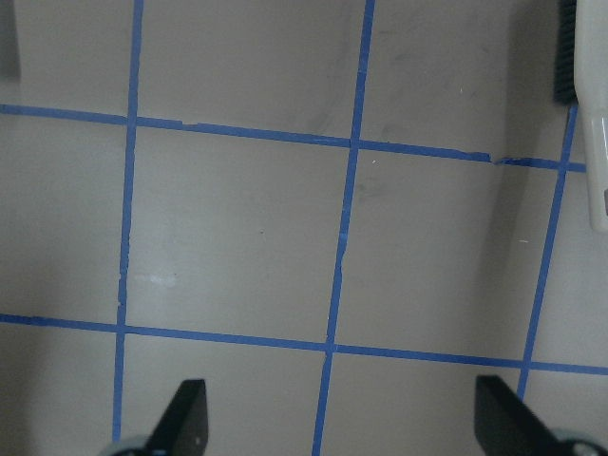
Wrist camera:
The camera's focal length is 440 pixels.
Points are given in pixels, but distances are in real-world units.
The Euclidean distance from the point at (353, 303) to the point at (291, 150) measures 191 mm.
Between the point at (95, 48) and the point at (559, 110), the distance is 510 mm.
The camera is separated from the point at (432, 419) by 536 mm.
The distance of the point at (479, 135) from the point at (432, 419) is about 343 mm.
In camera coordinates, the point at (95, 48) has a depth of 467 mm.
Along the camera's viewing axis, the point at (291, 150) is 487 mm out.
The camera is separated from the point at (559, 110) by 487 mm.
